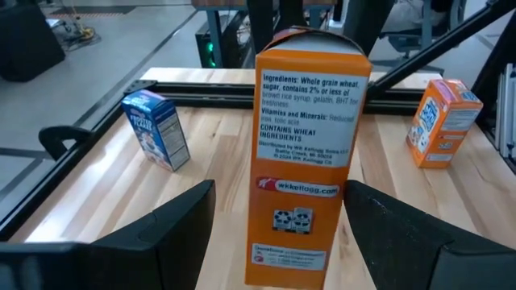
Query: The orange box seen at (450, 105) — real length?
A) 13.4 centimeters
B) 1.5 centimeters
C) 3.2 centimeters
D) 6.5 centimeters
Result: A) 13.4 centimeters
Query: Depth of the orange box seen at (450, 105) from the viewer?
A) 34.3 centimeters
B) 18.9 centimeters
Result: A) 34.3 centimeters
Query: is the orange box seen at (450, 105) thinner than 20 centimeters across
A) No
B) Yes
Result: B) Yes
